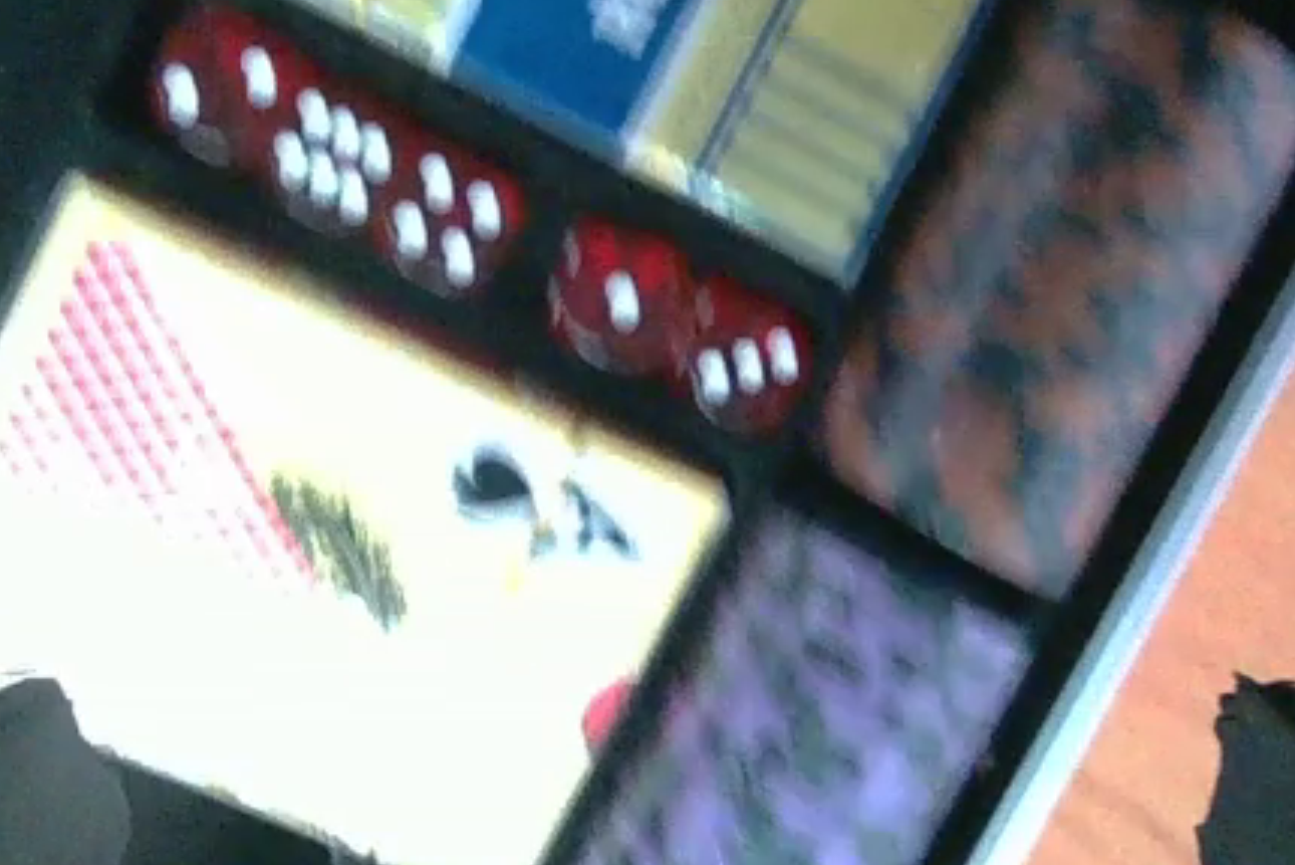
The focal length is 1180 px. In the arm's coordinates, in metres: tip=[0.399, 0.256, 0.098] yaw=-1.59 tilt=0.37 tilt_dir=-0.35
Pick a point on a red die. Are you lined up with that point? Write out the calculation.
Red die: pixel (621, 281)
Spot straight below the gripper: (600, 543)
Offset right in the picture ~ 0.003 m
Offset up in the picture ~ 0.033 m
Picture right, in the arm's axes = (cos(yaw), sin(yaw)) = (cos(-1.59), sin(-1.59)) = (-0.019, -1.000)
Picture up, in the arm's axes = (-sin(yaw), cos(yaw)) = (1.000, -0.019)
Move = offset right * picture right + offset up * picture up = 0.003 * (-0.019, -1.000) + 0.033 * (1.000, -0.019) = (0.033, -0.004) m
Goal = tip + move = (0.399, 0.256) + (0.033, -0.004) = (0.432, 0.252) m
Length of the move = sqrt(0.033**2 + (-0.004)**2) = 0.033 m
Lined up (within 0.02 m)? 0.033 >= 0.02, so no
